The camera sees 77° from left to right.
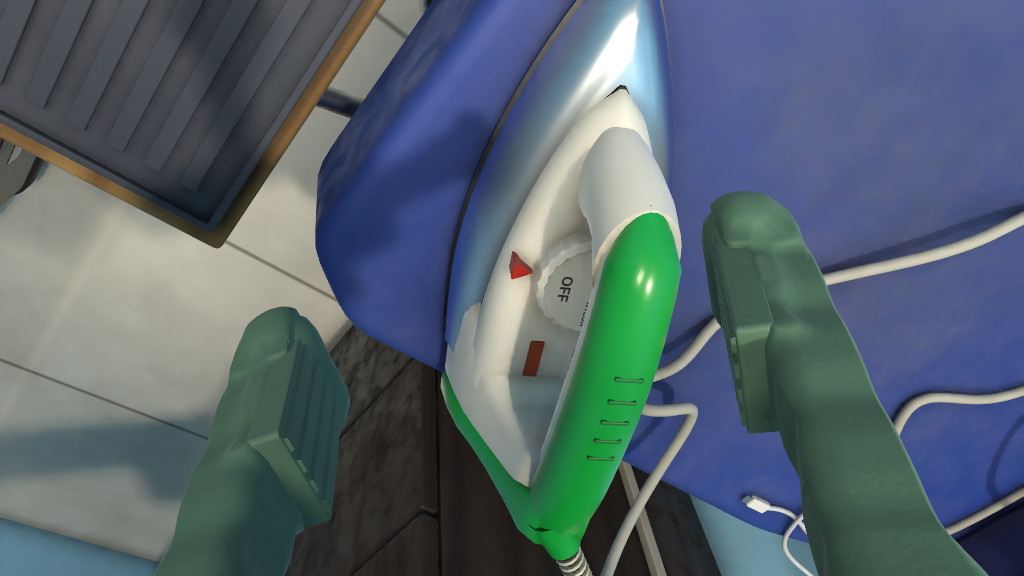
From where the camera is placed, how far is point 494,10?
270mm

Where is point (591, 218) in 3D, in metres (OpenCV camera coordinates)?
(0.029, -0.025, 0.233)

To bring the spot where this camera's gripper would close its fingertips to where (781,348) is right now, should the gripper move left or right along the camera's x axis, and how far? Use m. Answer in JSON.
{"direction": "right", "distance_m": 0.038}

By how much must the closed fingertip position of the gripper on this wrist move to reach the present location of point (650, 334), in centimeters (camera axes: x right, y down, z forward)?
(4.7, 1.0, 8.2)

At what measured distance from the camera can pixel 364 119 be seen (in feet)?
1.111

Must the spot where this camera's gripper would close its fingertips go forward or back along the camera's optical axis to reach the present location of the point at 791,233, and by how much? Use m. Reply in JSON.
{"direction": "back", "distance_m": 0.025}

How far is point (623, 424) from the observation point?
235 mm

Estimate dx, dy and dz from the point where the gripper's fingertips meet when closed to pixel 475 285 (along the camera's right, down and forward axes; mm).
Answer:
(-18, -7, 174)

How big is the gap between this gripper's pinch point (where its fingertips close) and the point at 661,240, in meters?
0.094

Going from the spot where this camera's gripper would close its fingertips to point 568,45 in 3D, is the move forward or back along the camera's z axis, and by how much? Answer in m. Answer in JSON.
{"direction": "forward", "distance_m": 0.126}

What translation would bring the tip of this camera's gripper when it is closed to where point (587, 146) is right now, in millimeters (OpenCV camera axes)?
(30, -62, 119)

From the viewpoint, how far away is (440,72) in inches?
11.19

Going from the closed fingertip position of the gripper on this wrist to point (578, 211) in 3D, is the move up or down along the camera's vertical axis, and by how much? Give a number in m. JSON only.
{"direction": "up", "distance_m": 0.037}

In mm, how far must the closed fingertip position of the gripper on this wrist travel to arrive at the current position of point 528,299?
152

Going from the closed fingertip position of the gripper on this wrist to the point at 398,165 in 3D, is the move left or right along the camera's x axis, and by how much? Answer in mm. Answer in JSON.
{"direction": "left", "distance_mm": 54}

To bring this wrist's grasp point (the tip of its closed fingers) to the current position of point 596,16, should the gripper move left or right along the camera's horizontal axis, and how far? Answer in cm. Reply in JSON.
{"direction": "right", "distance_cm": 3.3}

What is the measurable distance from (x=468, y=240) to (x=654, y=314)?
11.9 centimetres

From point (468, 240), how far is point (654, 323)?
0.119 meters

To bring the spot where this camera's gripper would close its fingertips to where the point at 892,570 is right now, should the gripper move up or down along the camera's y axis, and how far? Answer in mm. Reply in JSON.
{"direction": "down", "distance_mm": 21}

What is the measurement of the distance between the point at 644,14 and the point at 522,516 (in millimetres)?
221
